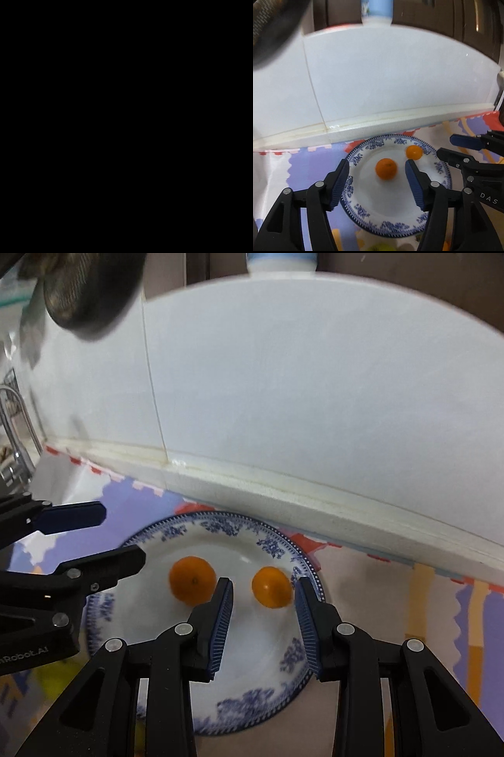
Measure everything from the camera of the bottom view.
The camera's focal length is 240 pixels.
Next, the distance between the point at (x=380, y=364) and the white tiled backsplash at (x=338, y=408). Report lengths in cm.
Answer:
5.0 centimeters
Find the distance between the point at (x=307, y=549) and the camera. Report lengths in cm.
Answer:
22.9 centimeters
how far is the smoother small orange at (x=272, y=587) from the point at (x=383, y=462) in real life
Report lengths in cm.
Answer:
14.0 centimeters
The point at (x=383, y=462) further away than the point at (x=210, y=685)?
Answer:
yes
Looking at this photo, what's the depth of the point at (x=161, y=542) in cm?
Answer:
24.1 centimeters
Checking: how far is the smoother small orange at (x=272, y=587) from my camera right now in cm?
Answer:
18.3 centimeters
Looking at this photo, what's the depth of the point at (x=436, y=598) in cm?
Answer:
17.6 centimeters
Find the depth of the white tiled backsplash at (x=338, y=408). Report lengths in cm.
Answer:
16.9 centimeters
